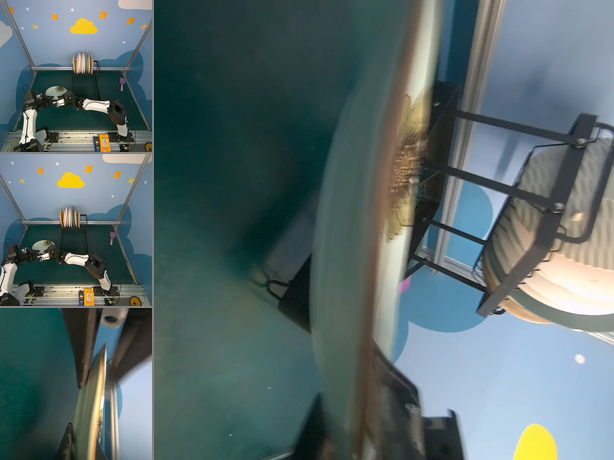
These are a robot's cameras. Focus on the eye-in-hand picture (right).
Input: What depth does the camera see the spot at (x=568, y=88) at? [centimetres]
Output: 46.0 centimetres.
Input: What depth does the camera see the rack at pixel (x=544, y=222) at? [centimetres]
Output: 30.0 centimetres.
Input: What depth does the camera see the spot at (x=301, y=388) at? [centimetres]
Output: 47.0 centimetres.
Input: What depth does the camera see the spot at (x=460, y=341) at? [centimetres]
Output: 87.6 centimetres.
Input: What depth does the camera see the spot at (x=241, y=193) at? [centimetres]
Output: 21.2 centimetres.
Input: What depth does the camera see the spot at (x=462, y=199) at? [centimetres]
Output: 75.8 centimetres.
